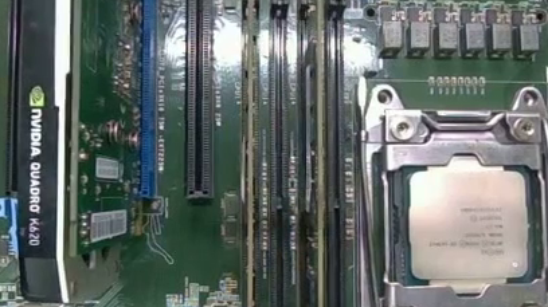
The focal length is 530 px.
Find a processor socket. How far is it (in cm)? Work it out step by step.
Pixel: (469, 224)
Endpoints: (468, 157), (468, 290)
Size in pixels = 290 - 157 = 133 px
Actual size ~ 4.8 cm
Distance from the camera = focal length * actual size / size in pixels = 530 * 4.8 / 133 = 19.1 cm
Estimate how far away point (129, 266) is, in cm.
18.8
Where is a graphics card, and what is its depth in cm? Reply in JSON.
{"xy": [42, 110], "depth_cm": 12.1}
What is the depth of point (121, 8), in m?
0.15
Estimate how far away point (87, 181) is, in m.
0.13
